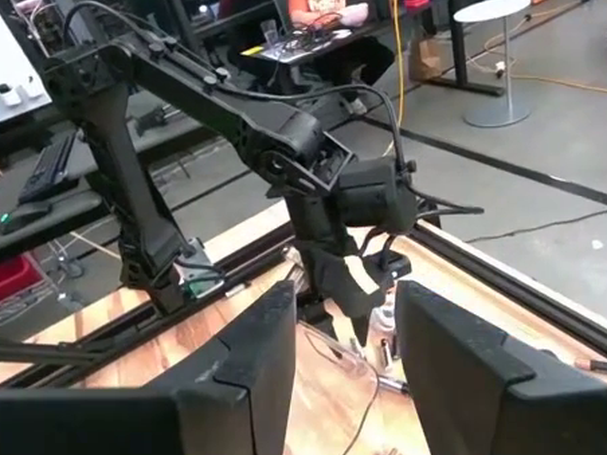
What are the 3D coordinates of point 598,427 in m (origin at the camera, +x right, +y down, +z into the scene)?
(0.029, 0.020, 0.042)

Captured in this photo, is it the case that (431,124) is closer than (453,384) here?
No

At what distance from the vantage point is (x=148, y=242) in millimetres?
598

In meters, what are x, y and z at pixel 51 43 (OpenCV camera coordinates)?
(-1.626, -1.188, 2.804)

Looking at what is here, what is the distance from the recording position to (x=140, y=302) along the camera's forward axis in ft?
2.48

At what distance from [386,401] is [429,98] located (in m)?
3.26

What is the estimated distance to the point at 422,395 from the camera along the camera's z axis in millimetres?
87

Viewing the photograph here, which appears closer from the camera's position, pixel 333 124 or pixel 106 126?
pixel 106 126

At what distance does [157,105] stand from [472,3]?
243.8cm

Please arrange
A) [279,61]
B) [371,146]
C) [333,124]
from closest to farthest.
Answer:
[279,61] < [371,146] < [333,124]

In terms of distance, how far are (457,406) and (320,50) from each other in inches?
95.05

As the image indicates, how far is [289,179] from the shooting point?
0.41m

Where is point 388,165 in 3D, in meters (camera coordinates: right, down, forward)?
(0.079, -0.057, 0.403)

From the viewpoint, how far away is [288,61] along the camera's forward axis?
226.3cm

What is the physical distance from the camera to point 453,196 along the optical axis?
2245mm

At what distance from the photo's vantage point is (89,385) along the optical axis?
63.6 centimetres

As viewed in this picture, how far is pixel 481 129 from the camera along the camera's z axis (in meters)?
2.75

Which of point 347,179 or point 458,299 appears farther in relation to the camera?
point 458,299

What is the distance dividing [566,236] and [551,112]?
1247mm

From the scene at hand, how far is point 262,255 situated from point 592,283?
55.44 inches

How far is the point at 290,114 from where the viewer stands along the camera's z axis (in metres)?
0.43

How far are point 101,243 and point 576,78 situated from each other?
3.29m

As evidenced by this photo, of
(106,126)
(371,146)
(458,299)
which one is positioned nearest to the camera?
(106,126)
